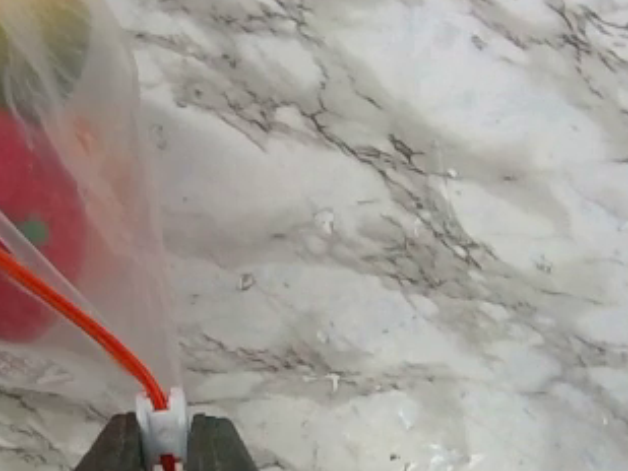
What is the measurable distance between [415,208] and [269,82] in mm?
88

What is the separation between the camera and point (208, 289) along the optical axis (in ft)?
1.168

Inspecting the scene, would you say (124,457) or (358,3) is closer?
(124,457)

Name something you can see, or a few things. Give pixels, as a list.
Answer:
- red apple [5, 189]

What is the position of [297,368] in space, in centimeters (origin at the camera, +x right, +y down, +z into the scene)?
(-0.7, 5.9, 35.1)

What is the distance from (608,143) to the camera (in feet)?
1.252

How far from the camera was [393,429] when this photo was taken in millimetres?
348

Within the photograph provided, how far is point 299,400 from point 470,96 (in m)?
0.158

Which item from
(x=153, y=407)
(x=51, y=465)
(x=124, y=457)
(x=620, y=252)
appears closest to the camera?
(x=124, y=457)

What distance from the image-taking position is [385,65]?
38.4cm

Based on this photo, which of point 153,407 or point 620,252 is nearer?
point 153,407

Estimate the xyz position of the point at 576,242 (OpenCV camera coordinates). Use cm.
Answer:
(11.4, 0.4, 37.1)

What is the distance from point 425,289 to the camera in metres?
0.362

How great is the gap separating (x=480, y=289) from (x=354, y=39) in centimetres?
12.8

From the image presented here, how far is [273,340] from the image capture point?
353mm

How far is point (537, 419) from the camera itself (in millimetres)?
352

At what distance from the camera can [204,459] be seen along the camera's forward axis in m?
0.112

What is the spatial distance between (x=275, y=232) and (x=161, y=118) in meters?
0.075
